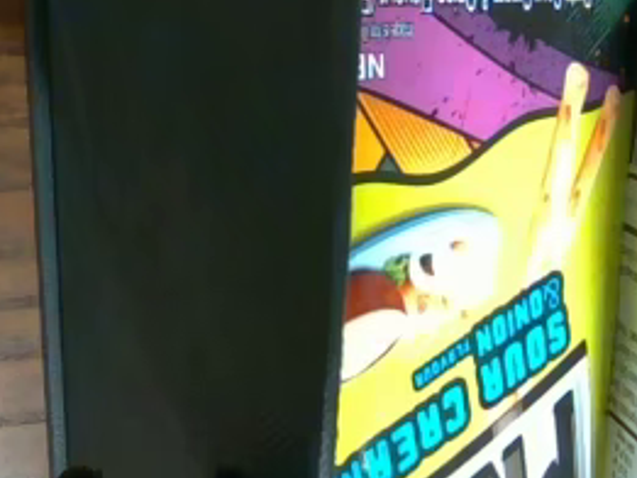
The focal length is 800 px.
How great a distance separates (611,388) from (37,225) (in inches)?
4.19

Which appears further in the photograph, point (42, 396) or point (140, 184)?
point (42, 396)

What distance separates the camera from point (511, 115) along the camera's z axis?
0.129 m

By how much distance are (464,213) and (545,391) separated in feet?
0.120

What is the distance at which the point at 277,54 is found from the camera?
2.97 inches

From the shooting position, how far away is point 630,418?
15.1cm

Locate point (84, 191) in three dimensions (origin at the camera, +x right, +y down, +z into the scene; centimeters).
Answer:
(-3.7, -0.8, 12.2)

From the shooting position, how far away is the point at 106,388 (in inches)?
4.86

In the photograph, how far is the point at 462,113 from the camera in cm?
12.3

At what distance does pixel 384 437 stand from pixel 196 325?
37mm

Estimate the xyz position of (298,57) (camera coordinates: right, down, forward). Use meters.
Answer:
(-0.002, -0.016, 0.073)

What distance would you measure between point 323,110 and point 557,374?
0.289 feet

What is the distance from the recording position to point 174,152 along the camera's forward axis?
9.4cm

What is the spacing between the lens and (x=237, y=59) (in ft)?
0.265

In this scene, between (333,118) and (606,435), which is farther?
(606,435)

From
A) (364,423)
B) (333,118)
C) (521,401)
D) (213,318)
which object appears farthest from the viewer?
(521,401)

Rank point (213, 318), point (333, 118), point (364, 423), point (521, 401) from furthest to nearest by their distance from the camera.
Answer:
point (521, 401) → point (364, 423) → point (213, 318) → point (333, 118)

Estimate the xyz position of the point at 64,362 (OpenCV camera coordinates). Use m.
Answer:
(-0.046, 0.023, 0.140)

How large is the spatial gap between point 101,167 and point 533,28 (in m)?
0.070

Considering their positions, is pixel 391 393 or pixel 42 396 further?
pixel 42 396

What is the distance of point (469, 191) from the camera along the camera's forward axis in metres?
0.125

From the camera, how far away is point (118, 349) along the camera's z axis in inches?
4.59
